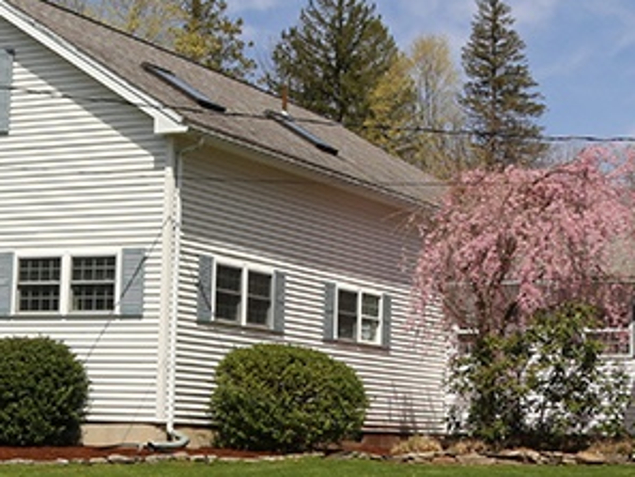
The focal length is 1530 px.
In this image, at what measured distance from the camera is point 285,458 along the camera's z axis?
62.7ft

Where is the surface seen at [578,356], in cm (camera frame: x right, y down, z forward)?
(360, 162, 2159)

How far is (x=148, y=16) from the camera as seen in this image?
47859 millimetres

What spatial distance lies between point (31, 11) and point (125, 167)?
3080 mm

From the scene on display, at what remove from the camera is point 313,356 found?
73.6 ft

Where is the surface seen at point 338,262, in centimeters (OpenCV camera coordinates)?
(34, 39, 2576)

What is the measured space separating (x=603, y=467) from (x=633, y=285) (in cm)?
735

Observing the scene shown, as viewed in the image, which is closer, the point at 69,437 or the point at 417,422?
the point at 69,437

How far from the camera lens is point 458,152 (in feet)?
179

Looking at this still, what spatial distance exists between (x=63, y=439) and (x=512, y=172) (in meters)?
7.85

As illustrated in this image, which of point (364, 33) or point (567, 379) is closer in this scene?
point (567, 379)

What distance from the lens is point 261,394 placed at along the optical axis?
21406 mm

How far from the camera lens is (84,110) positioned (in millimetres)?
22185

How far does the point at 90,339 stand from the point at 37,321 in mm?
942

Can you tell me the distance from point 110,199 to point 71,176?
2.57 feet

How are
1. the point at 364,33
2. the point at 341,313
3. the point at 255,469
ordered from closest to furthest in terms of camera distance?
1. the point at 255,469
2. the point at 341,313
3. the point at 364,33

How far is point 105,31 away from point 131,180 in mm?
5191

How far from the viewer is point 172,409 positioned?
2109 cm

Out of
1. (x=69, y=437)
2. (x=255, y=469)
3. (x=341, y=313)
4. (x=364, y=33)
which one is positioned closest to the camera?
(x=255, y=469)

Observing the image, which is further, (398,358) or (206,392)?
(398,358)

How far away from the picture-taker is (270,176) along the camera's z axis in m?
23.9

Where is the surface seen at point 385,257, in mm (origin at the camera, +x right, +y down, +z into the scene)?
(1207, 338, 27507)

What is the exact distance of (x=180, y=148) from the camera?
70.6ft
